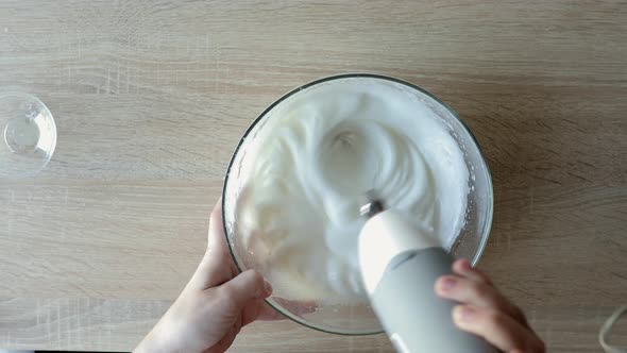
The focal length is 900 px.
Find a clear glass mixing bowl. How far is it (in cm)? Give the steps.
Pixel: (360, 312)
Endpoints: (239, 269), (481, 158)
Span in the image = sqrt((481 - 239)**2 + (269 - 158)**2) = 266 px
True span ~ 24.5 cm
Depth = focal length * true span / span in the image = 900 * 24.5 / 266 = 82.9 cm
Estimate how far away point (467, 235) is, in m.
0.837
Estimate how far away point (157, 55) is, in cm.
87.6
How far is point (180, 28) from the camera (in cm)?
87.4
